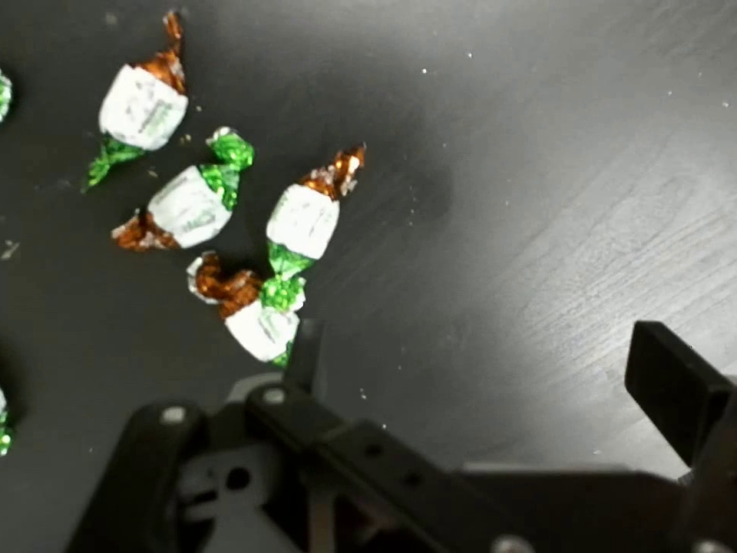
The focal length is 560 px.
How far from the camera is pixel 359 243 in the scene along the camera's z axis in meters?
0.210

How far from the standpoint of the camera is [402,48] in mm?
187

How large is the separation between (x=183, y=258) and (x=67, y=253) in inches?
1.53

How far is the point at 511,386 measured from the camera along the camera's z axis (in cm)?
24.2

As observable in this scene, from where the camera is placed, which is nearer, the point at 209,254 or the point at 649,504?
the point at 649,504

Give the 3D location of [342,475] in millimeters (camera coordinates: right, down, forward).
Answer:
(-4, 31, 86)

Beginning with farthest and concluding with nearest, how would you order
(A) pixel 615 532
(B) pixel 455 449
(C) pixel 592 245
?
(B) pixel 455 449, (C) pixel 592 245, (A) pixel 615 532

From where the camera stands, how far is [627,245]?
0.737 feet

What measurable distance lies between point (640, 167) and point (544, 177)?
3.8 centimetres

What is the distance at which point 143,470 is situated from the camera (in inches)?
3.62

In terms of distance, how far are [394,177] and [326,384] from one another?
88mm

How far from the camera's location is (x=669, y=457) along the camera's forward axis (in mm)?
268

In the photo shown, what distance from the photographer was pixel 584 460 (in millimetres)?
263

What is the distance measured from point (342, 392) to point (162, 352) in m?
0.073

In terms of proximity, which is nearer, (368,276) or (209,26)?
(209,26)

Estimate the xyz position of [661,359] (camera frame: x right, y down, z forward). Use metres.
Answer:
(0.073, 0.021, 0.141)

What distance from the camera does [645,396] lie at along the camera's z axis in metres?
0.149

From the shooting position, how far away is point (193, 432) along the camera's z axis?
10.2cm

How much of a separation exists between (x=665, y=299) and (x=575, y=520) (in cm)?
18.0

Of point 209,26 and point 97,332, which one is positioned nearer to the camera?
point 209,26

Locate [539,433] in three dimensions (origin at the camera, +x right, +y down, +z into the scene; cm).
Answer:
(7.7, 7.1, 25.4)

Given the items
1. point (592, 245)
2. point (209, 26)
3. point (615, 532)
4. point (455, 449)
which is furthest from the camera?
point (455, 449)

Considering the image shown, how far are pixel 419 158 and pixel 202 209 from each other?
3.04 inches
